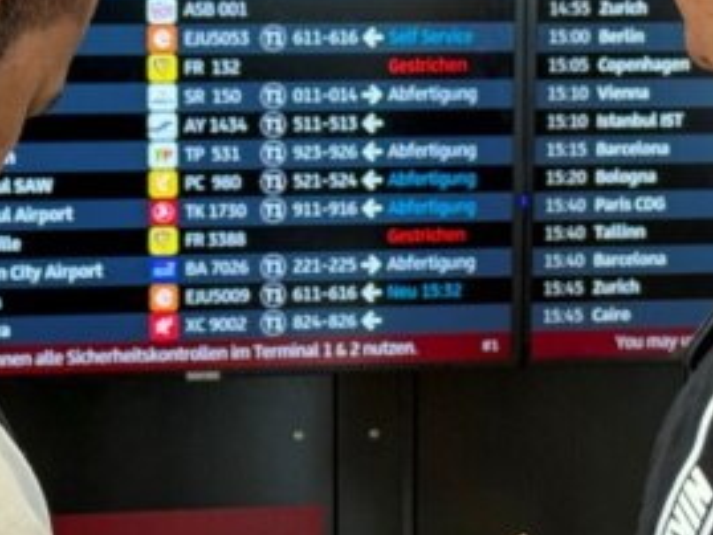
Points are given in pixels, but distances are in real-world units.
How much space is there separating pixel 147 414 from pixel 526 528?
0.64 meters

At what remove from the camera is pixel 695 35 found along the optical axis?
55.6 inches

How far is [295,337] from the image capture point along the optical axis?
2594mm

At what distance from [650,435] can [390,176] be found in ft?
2.16

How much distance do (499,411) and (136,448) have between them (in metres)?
0.58

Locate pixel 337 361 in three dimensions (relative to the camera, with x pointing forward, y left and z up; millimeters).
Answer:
(2600, 28, -140)

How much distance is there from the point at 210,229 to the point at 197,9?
324 millimetres

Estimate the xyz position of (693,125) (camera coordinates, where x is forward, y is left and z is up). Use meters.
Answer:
(2.66, -0.52, 0.22)

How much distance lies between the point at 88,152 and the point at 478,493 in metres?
0.85

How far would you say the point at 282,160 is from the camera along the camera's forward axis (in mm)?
2567

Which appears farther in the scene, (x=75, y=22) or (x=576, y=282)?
(x=576, y=282)

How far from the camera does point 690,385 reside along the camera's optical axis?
1085mm

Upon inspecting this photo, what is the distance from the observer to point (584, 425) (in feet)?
9.31

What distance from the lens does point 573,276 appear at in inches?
104

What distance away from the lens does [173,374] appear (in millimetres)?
2576

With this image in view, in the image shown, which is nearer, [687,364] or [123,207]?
[687,364]

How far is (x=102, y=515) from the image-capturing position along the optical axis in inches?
108

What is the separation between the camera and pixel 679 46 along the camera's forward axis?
2640mm

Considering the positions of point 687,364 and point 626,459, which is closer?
point 687,364

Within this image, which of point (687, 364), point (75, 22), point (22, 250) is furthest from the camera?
point (22, 250)

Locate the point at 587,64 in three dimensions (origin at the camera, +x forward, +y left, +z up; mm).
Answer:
(2619, -349, 307)

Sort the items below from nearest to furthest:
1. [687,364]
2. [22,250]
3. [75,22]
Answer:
[687,364] < [75,22] < [22,250]

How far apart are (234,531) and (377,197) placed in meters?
0.60
